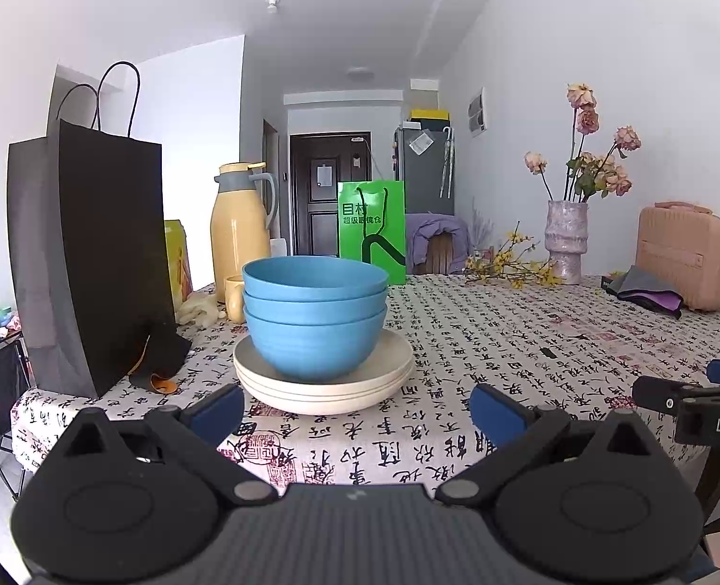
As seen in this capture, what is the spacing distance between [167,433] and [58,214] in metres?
0.36

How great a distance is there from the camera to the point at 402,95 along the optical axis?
4.37 metres

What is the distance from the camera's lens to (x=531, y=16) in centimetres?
132.4

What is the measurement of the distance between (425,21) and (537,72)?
1.59 m

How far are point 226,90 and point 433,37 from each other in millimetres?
1934

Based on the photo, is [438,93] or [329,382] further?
[438,93]

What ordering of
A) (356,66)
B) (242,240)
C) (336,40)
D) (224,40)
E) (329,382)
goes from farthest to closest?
(356,66), (336,40), (224,40), (242,240), (329,382)

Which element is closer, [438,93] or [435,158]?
[435,158]

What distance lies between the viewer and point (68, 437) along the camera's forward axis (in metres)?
0.06

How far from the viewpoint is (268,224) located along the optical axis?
754 millimetres

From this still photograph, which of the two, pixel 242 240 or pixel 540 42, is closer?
pixel 242 240

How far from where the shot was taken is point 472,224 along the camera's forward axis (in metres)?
2.89

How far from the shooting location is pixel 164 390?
359 millimetres

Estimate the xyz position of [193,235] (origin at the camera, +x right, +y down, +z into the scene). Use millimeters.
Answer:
(-1503, -519, 2950)

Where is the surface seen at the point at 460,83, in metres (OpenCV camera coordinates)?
(0.922, -1.924, 2.769)

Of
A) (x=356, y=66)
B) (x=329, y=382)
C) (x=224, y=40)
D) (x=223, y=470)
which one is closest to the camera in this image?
(x=223, y=470)

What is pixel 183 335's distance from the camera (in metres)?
0.55

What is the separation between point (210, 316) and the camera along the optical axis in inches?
24.50

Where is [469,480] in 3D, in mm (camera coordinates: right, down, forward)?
(22, 37, 61)

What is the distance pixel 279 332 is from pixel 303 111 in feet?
17.07

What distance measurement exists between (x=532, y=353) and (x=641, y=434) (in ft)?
1.41

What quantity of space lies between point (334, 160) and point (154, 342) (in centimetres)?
490.2

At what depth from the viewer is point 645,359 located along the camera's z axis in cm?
39.0
